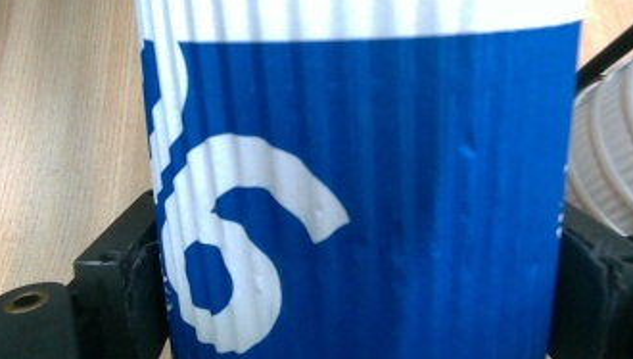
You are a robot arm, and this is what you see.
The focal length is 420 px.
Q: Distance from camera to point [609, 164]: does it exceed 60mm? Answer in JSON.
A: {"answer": true}
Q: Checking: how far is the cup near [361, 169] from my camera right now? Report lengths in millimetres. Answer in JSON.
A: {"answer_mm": 49}
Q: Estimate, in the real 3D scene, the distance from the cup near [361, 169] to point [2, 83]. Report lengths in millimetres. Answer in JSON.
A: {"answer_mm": 182}
